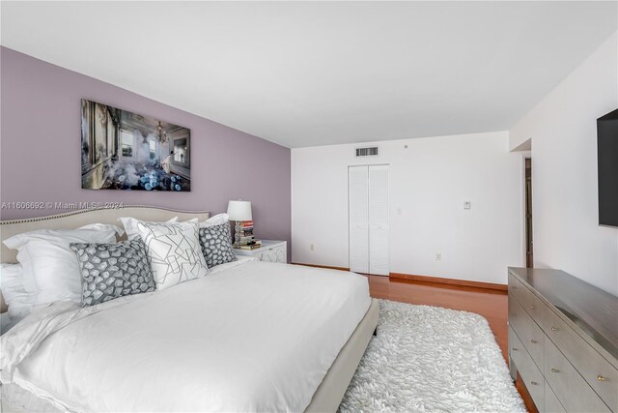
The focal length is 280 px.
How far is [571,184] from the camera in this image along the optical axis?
217cm

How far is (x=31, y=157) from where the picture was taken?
2.01m

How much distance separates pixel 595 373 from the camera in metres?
1.12

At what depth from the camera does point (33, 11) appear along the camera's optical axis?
1.53 m

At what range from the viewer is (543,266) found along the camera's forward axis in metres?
2.71

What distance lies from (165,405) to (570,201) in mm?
2904

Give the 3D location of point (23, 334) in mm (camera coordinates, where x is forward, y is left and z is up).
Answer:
(1315, 1330, -594)

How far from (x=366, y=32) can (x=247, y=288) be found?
73.3 inches

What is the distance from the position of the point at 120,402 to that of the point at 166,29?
1907 millimetres

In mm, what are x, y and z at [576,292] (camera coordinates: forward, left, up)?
(1696, -1611, -517)

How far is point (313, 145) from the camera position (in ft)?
17.3

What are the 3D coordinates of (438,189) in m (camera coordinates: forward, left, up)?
(4.49, -2.07, 0.28)

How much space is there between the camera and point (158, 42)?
1.82 meters

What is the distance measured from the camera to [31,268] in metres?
1.66

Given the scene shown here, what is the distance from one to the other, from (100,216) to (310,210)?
3561mm

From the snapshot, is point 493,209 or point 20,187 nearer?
point 20,187

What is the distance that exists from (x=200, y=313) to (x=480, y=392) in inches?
74.7

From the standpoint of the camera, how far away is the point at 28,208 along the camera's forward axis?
1998 mm

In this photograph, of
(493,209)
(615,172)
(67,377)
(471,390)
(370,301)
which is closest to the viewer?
(67,377)

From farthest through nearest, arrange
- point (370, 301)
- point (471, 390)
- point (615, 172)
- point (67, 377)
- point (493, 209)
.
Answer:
point (493, 209) → point (370, 301) → point (471, 390) → point (615, 172) → point (67, 377)

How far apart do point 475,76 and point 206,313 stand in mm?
2689

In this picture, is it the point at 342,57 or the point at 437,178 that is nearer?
the point at 342,57
